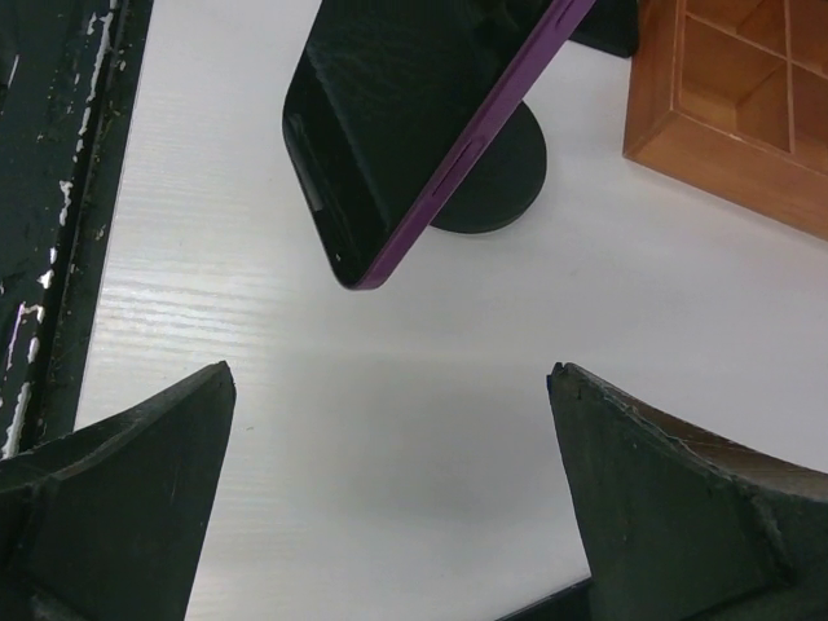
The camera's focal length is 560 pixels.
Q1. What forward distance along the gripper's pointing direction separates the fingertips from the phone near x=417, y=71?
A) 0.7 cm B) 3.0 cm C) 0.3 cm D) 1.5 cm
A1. B

